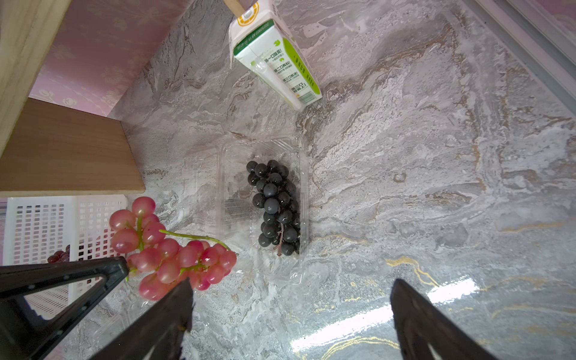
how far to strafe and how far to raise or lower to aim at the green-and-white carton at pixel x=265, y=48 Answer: Left 0.021 metres, up 0.102 metres.
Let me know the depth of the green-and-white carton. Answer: 0.173 metres.
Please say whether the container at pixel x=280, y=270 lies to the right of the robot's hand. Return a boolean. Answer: False
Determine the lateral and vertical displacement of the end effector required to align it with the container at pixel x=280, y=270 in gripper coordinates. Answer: Left 0.012 metres, down 0.166 metres.
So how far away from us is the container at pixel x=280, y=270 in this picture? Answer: 0.304 metres.
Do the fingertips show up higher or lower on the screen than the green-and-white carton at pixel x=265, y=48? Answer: Lower.
